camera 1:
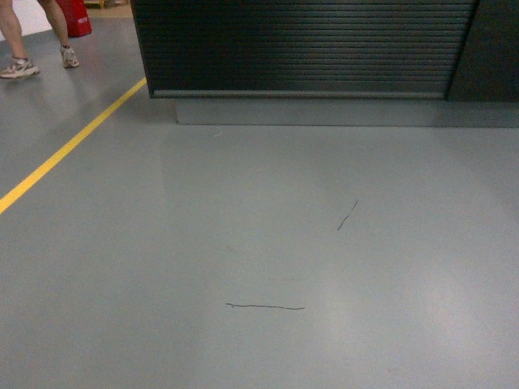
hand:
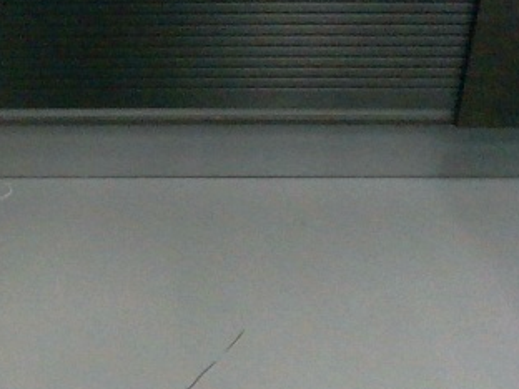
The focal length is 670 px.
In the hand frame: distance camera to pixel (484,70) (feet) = 4.9
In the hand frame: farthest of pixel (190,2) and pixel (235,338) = pixel (190,2)
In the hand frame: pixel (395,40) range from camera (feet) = 4.9
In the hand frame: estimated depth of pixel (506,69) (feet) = 4.9
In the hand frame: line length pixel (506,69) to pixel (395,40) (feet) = 0.8
